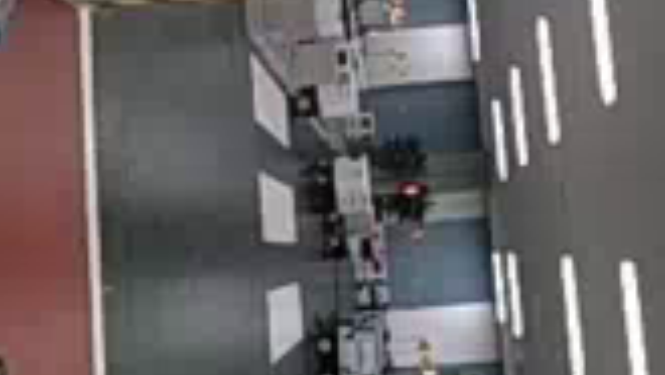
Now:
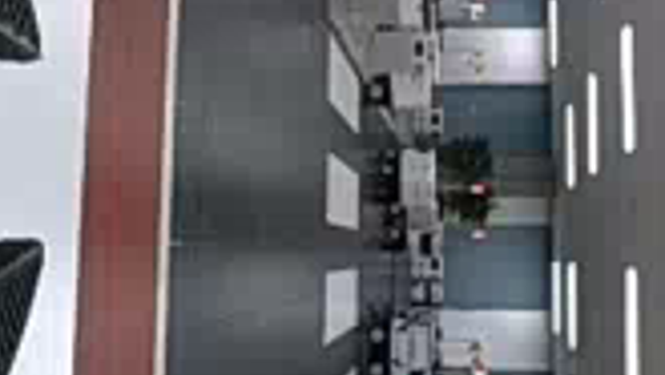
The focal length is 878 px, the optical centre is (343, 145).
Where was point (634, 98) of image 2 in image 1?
[555, 91]
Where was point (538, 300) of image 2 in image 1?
[481, 292]
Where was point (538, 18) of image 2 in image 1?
[458, 14]
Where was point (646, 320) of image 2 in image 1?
[585, 306]
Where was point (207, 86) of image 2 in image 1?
[128, 125]
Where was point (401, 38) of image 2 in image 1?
[323, 49]
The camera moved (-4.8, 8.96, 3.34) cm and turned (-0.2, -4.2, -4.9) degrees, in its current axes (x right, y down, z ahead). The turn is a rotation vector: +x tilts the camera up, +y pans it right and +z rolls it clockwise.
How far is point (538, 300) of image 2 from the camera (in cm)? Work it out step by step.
Same point in image 1: (481, 292)
Lens distortion: small
Without the rotation = (481, 292) rotated by (0.2, 4.2, 4.9) degrees = (534, 305)
Disparity in y = 305 - 300 = 5 px, too small to triangulate
Depth by eye: about 1399.6 cm
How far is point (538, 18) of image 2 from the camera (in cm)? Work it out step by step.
Same point in image 1: (458, 14)
Lens distortion: small
Without the rotation = (458, 14) rotated by (0.2, 4.2, 4.9) degrees = (535, 22)
Disparity in y = 22 - 18 = 4 px, too small to triangulate
Depth by eye: about 1399.6 cm
